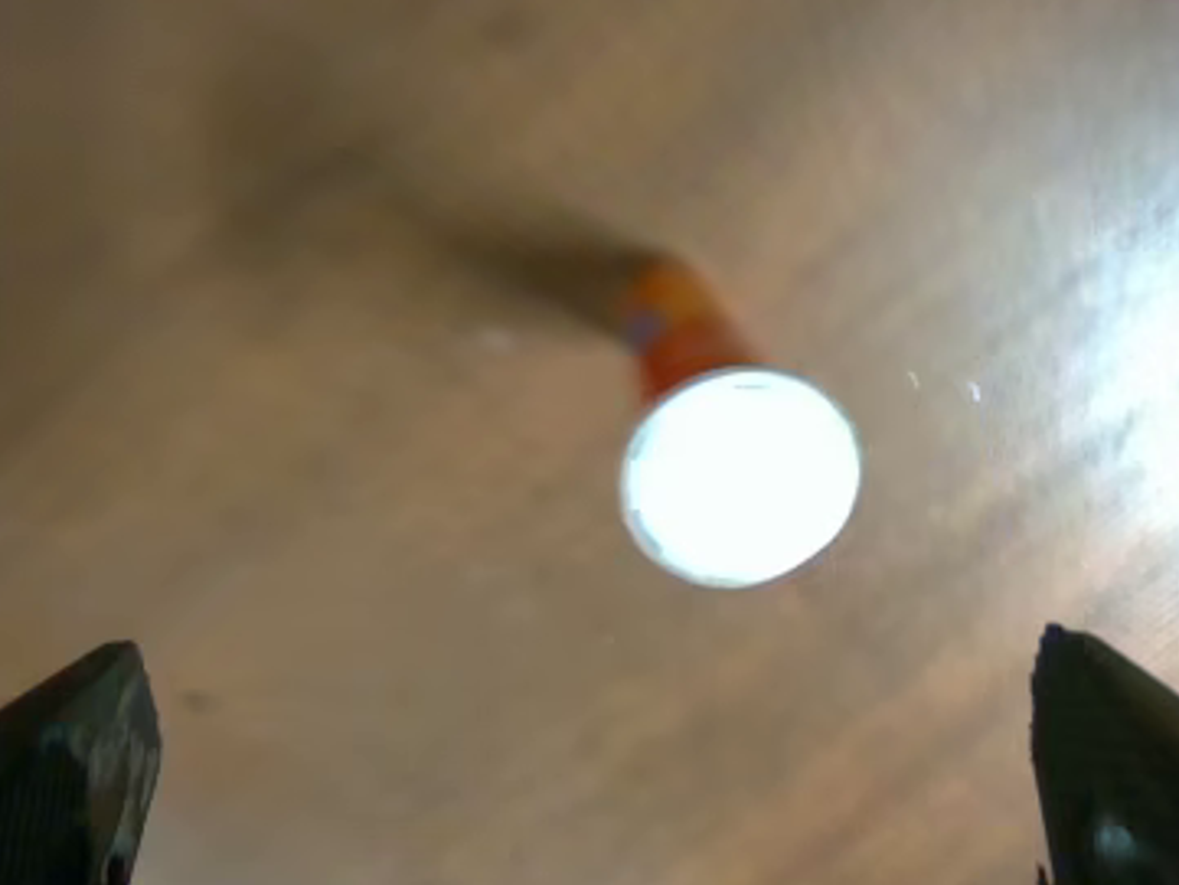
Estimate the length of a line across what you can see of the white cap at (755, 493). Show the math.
Physical size ≈ 3.4 cm
Edges: (663, 402), (816, 554)
Size in the image = √((816 − 663)² + (554 − 402)²) = 216 px
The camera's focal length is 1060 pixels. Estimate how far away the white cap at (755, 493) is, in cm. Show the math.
Depth = focal length × physical size / size in the image = 1060 × 3.4 / 216 = 16.7 cm
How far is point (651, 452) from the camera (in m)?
0.161
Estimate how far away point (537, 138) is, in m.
0.293
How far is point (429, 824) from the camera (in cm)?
33.3
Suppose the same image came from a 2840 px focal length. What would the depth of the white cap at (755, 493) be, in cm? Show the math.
Depth = focal length × physical size / size in the image = 2840 × 3.4 / 216 = 44.7 cm
